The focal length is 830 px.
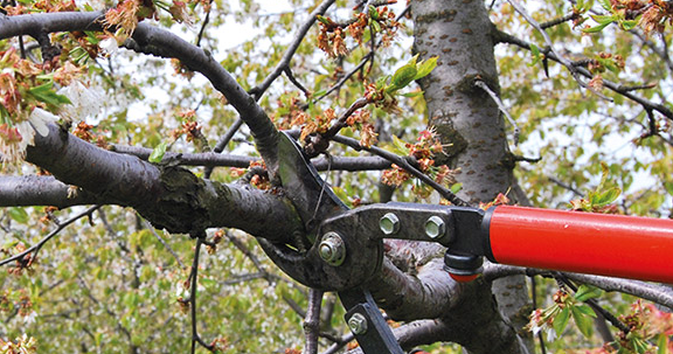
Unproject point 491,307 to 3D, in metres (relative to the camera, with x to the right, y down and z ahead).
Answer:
(0.35, 0.30, 1.96)

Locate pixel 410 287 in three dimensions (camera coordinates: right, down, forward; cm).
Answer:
(15, 22, 170)

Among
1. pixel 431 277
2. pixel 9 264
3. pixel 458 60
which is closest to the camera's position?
pixel 431 277

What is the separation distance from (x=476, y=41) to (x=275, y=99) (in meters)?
4.87

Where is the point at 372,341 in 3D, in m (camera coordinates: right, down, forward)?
(0.06, 0.31, 1.55)

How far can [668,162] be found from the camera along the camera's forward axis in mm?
8123

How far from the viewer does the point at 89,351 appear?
9.07 m

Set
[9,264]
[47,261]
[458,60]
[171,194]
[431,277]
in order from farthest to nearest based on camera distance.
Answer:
1. [47,261]
2. [9,264]
3. [458,60]
4. [431,277]
5. [171,194]

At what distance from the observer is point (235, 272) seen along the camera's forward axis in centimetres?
865

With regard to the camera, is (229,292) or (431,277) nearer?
(431,277)

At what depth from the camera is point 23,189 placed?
1583mm

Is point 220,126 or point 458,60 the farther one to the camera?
point 220,126

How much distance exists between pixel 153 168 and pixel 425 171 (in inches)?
33.5

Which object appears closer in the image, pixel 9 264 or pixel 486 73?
pixel 486 73

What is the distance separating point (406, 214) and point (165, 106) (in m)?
7.33

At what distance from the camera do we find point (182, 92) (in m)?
8.94

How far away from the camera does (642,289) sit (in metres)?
1.84

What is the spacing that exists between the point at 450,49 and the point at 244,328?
6.40 meters

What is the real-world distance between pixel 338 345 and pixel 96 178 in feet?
5.14

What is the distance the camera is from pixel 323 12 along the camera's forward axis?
2229mm

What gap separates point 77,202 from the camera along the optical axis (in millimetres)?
1600

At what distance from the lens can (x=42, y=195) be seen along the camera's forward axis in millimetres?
1585

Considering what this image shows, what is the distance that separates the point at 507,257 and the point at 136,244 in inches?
128
